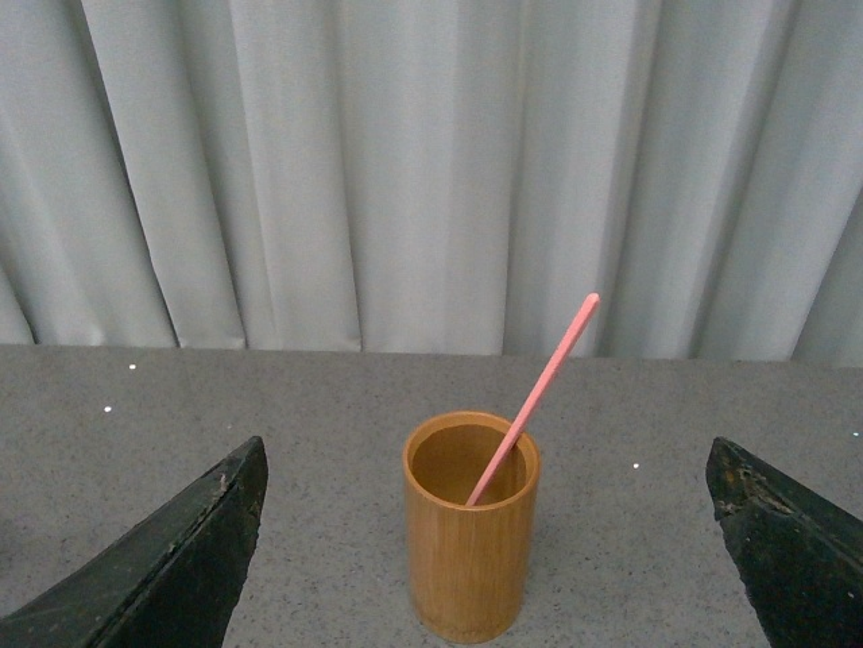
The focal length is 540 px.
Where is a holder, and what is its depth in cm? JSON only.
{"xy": [471, 531], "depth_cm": 29.1}
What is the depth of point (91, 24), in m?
0.460
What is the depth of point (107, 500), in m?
0.452
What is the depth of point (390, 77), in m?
0.508
